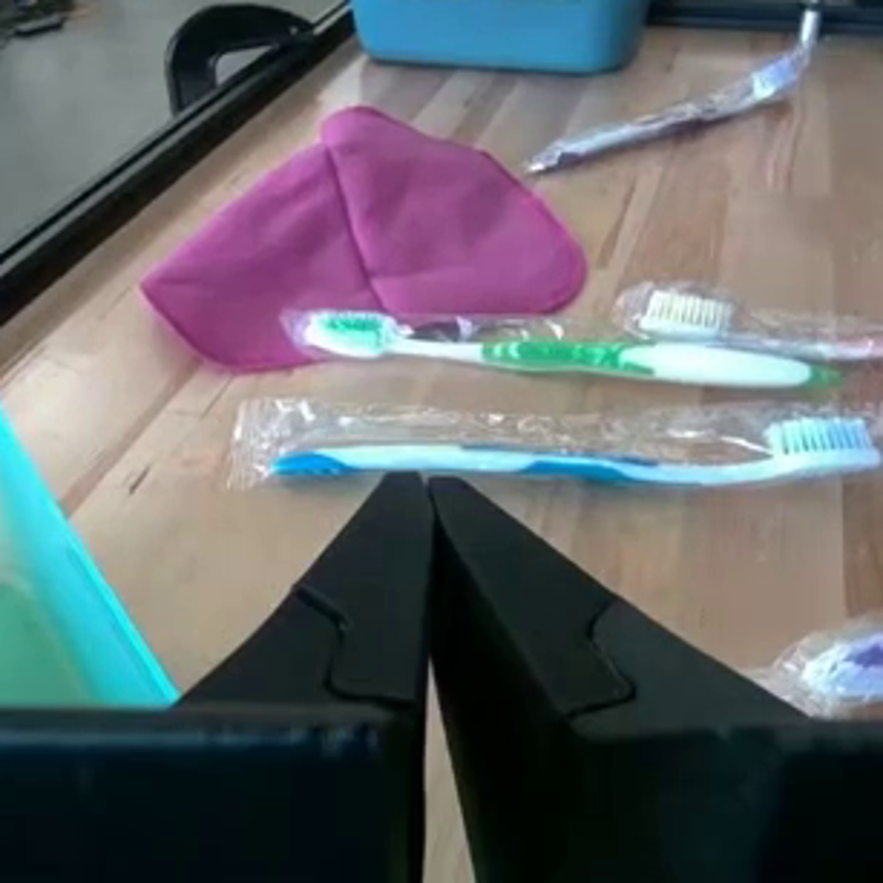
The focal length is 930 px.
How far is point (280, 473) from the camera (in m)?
0.302
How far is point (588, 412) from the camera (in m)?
0.318
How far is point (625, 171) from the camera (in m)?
0.473
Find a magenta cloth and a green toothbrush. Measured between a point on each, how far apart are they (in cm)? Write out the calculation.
Magenta cloth: pixel (389, 225), depth ≈ 42.1 cm
Green toothbrush: pixel (352, 335), depth ≈ 35.0 cm
Offset across the image ≈ 5.5 cm
Depth offset = 42.1 − 35.0 = 7.1 cm
Straight-line distance = √(offset across the image² + depth offset²) = √(5.5² + 7.1²) = 9.0 cm
